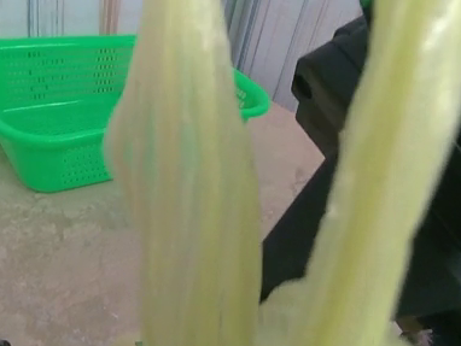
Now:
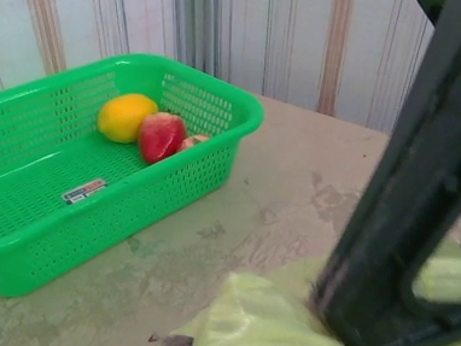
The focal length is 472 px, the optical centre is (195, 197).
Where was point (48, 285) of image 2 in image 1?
[69, 191]
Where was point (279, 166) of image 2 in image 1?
[271, 156]
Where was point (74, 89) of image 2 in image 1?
[120, 52]
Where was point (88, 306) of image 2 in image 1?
[98, 213]
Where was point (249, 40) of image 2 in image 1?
[272, 52]
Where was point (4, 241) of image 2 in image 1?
[54, 138]
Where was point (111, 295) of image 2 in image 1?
[117, 210]
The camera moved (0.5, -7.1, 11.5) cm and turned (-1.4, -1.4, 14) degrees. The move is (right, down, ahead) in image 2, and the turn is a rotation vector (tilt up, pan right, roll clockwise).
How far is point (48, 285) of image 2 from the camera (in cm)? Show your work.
Match in image 1: (69, 191)
Lens distortion: small
Without the rotation = (69, 191) rotated by (1.4, 1.4, -14) degrees = (82, 209)
Parallax in y = 209 - 285 = -76 px
Pixels from centre = 209 - 197 = 12 px
Depth = (focal length · move down - pixels from centre · move ahead) / parallax = (472 · (-7.1) - 12 · 11.5) / (-76) = (-3351.2 - 138) / (-76) = -3489.2 / (-76) = 45.9 cm
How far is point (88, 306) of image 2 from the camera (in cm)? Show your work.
Match in image 1: (98, 213)
Lens distortion: small
Without the rotation = (98, 213) rotated by (1.4, 1.4, -14) degrees = (115, 223)
Parallax in y = 223 - 306 = -83 px
Pixels from centre = 223 - 197 = 26 px
Depth = (focal length · move down - pixels from centre · move ahead) / parallax = (472 · (-7.1) - 26 · 11.5) / (-83) = (-3351.2 - 299) / (-83) = -3650.2 / (-83) = 44.0 cm
